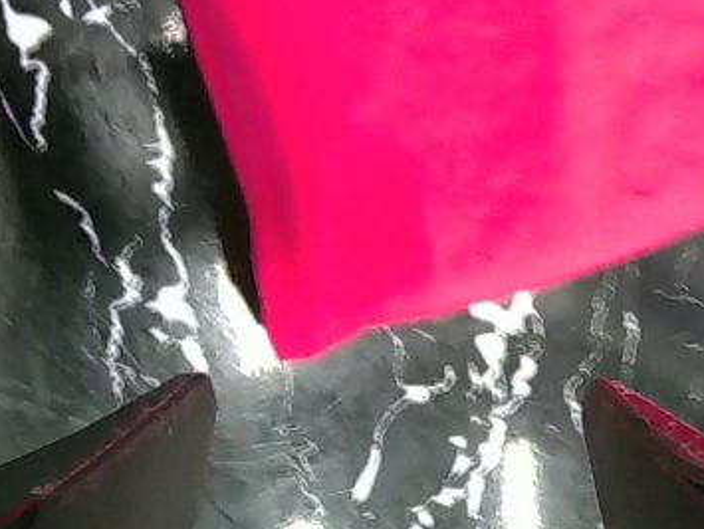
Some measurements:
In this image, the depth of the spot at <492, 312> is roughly 23.4 cm.
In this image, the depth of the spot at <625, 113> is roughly 20.5 cm.
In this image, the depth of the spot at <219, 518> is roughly 22.2 cm.
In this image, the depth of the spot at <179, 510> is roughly 13.2 cm.
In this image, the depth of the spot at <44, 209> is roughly 18.1 cm.
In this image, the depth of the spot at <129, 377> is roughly 20.0 cm.
